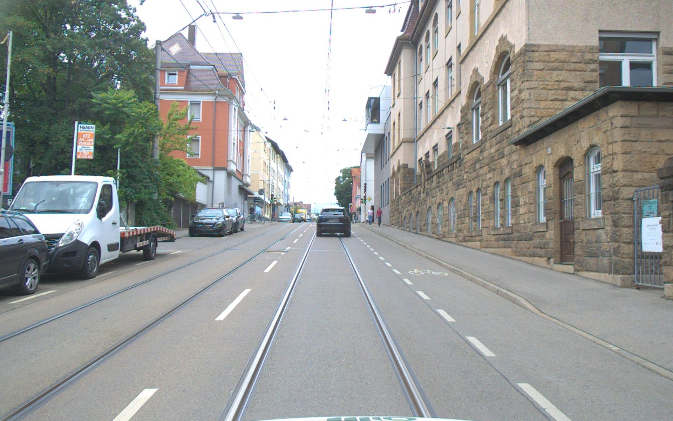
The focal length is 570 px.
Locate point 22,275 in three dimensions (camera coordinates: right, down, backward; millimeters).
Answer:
(-5596, 1137, -9917)

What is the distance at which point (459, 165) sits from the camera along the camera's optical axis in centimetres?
2458

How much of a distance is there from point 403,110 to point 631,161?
3272 cm

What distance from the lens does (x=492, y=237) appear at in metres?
19.7

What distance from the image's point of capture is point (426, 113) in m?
39.5

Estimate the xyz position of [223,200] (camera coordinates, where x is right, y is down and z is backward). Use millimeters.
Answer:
(-10728, -543, -51024)

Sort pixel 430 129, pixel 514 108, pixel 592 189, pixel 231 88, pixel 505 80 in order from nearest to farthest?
1. pixel 592 189
2. pixel 514 108
3. pixel 505 80
4. pixel 430 129
5. pixel 231 88

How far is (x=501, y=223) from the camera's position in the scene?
19081mm

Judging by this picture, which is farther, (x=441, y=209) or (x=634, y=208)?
(x=441, y=209)

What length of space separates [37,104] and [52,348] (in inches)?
933

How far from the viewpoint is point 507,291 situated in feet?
35.4

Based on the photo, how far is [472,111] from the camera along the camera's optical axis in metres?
23.1

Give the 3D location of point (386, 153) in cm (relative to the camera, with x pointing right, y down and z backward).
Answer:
(438, -501, -5516)

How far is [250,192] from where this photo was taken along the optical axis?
64059mm

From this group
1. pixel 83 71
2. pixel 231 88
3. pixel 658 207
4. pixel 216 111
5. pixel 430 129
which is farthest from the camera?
pixel 231 88

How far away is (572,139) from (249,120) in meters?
52.1

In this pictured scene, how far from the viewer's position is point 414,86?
43.2 metres

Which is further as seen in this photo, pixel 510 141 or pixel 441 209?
pixel 441 209

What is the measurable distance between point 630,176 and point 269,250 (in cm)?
1311

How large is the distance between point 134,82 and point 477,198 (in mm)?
21742

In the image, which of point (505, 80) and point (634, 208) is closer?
point (634, 208)

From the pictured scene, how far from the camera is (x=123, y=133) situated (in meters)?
26.9

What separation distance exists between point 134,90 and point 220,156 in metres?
20.8
